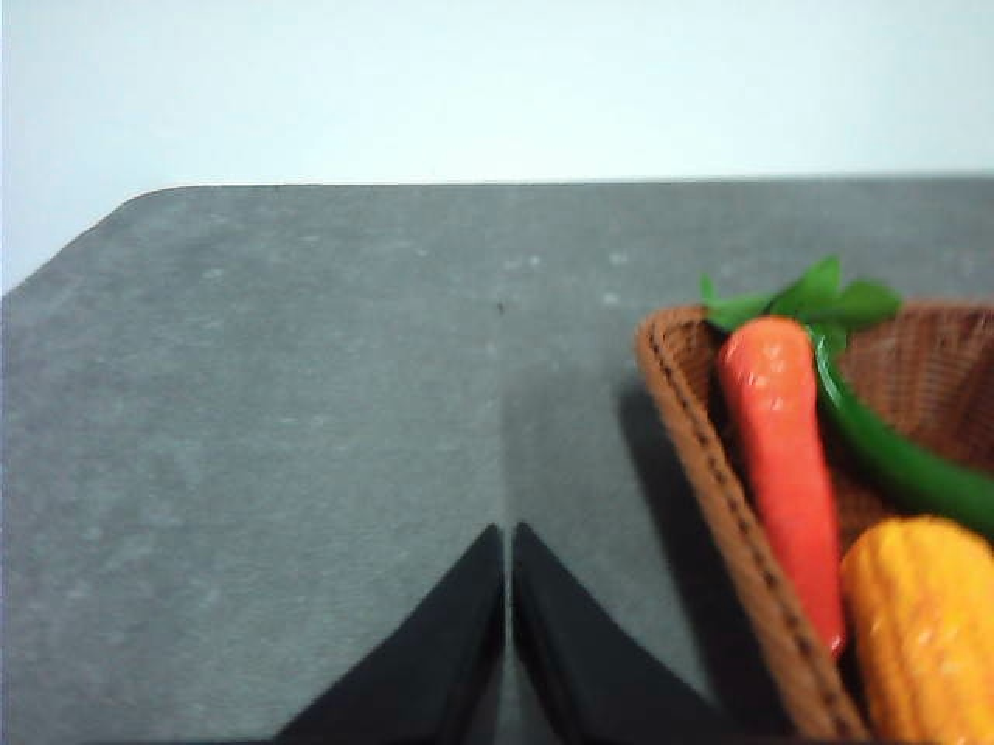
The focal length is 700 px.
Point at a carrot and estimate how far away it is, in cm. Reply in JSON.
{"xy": [768, 357], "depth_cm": 29.8}
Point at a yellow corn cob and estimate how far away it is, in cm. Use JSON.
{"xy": [917, 573], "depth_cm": 21.3}
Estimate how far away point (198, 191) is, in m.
0.721
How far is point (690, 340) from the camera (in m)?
0.334
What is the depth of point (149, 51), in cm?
65.0
